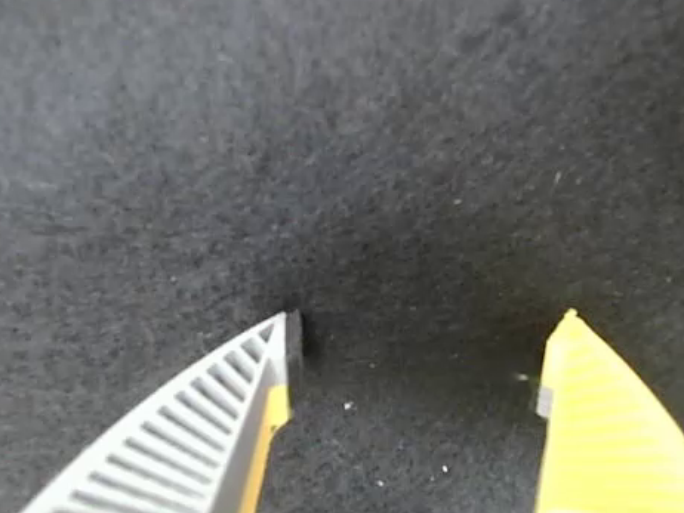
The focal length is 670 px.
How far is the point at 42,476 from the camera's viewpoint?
0.358 ft

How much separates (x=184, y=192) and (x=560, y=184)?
47 mm

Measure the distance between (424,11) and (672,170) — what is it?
3.6 cm

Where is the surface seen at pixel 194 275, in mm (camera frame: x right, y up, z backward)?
(-20, -3, -90)

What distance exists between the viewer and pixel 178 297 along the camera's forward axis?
3.62 inches

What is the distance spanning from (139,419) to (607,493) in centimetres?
5.4

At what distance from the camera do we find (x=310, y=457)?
0.107 m

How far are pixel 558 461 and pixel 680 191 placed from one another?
0.036 metres

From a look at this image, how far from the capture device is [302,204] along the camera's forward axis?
8.4cm

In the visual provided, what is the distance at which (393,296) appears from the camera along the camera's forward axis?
0.299ft

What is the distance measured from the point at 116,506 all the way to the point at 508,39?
66 mm

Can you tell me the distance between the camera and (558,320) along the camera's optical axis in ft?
0.304

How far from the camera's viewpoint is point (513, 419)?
101 millimetres

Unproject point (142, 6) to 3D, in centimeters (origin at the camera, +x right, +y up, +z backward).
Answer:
(-2.2, 2.8, -7.4)

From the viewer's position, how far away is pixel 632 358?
97 millimetres

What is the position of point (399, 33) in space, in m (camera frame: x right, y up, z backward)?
(0.006, 0.025, -0.073)

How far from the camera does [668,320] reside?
9.2cm

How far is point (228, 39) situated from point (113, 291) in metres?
0.039
